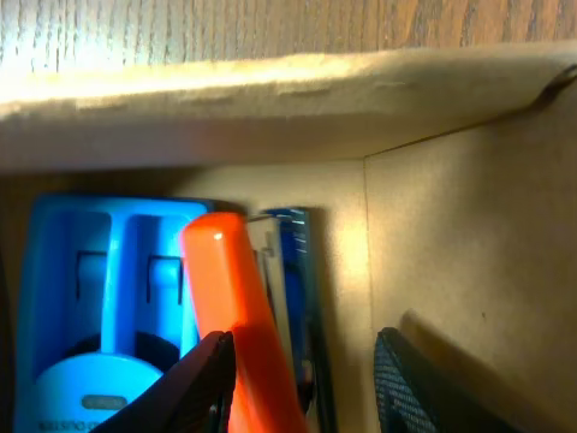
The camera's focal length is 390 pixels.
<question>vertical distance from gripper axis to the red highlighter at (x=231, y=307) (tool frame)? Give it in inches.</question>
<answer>Up by 0.2 in.</answer>
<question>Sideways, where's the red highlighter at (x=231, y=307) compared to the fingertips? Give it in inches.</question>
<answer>Left by 0.7 in.</answer>
